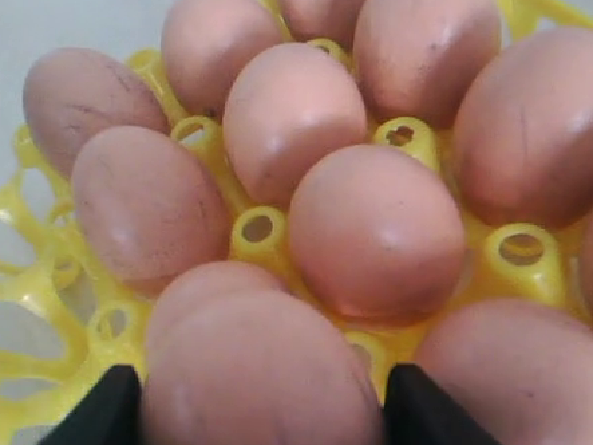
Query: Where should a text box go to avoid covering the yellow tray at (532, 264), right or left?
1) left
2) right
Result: 1) left
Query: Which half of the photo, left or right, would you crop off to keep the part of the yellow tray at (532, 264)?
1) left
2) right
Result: 1) left
